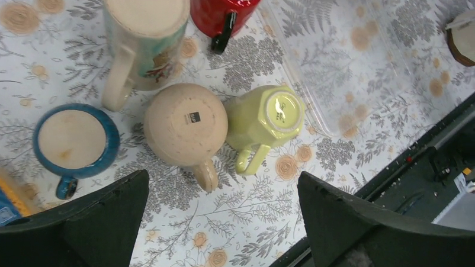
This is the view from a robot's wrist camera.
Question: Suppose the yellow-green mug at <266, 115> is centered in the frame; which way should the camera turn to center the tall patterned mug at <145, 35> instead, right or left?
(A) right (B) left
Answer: B

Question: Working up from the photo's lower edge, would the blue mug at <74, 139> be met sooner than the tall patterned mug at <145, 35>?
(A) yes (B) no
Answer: A

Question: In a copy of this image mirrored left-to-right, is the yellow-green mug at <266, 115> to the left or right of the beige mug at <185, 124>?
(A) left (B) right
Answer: A

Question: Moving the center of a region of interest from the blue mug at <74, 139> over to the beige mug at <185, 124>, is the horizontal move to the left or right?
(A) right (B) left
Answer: A

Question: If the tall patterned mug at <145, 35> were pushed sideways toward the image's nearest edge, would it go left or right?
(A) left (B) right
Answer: A

